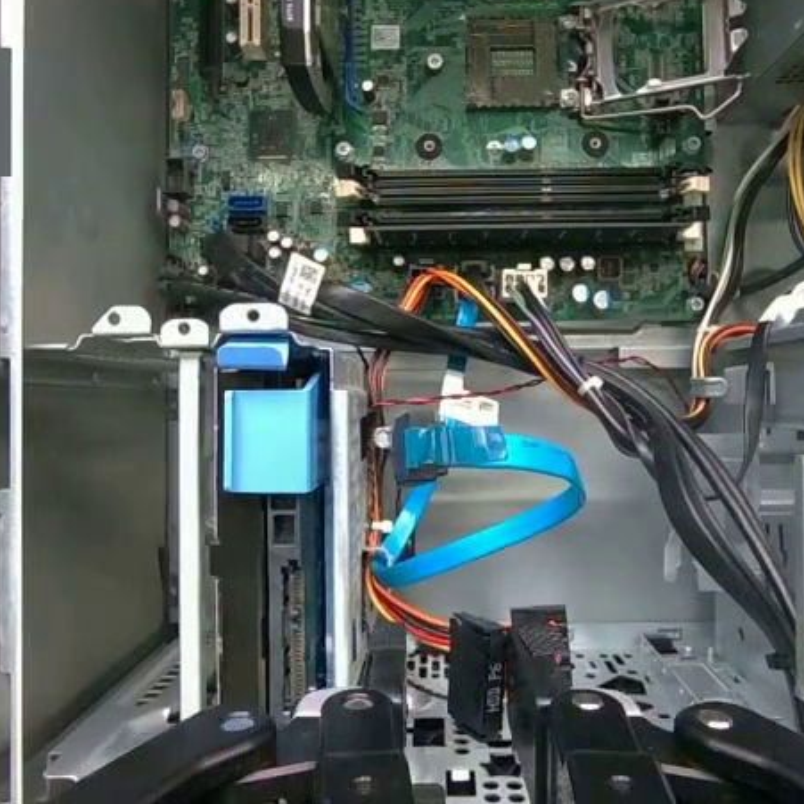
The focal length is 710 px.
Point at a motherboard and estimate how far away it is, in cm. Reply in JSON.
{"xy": [380, 122], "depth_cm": 31.6}
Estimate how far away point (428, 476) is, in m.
0.260
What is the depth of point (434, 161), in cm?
31.8
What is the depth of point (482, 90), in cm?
31.6
